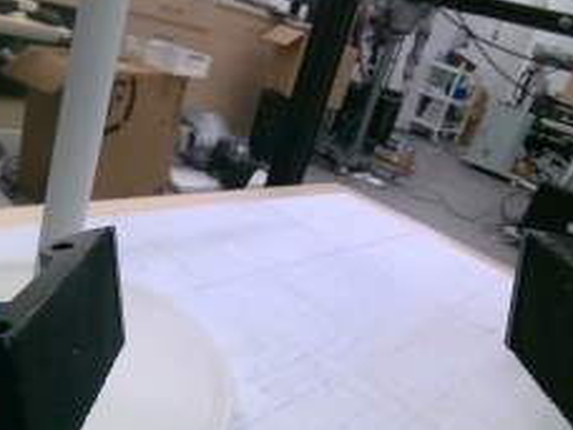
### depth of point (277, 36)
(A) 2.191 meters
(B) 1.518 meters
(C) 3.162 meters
(C) 3.162 meters

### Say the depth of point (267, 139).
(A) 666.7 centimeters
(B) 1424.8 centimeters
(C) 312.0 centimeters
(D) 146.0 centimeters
(C) 312.0 centimeters

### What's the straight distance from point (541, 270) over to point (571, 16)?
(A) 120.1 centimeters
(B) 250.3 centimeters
(A) 120.1 centimeters

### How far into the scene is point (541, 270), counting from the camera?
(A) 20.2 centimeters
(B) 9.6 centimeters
(B) 9.6 centimeters

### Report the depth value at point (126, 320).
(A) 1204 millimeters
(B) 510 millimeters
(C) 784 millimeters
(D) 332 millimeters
(D) 332 millimeters

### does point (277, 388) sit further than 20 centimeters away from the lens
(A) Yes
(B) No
(A) Yes

